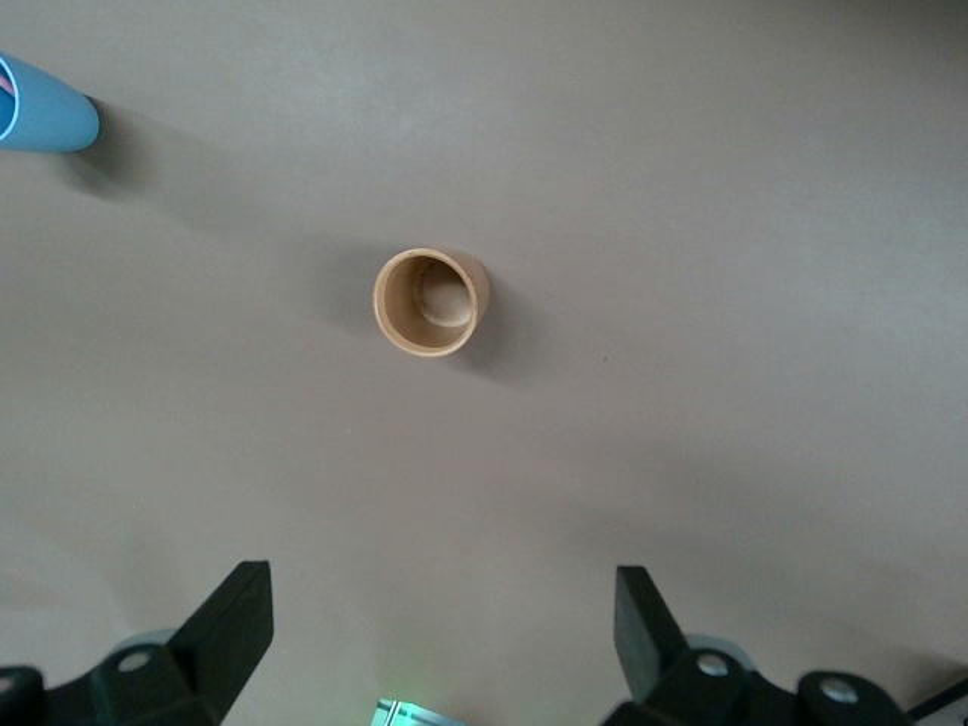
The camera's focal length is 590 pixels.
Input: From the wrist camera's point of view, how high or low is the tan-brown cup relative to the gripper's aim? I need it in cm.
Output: Around 8.1 centimetres up, I think.
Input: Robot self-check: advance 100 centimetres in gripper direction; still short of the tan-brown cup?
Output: no
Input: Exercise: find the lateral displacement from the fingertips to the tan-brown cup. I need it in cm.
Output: Around 3.8 centimetres to the left.
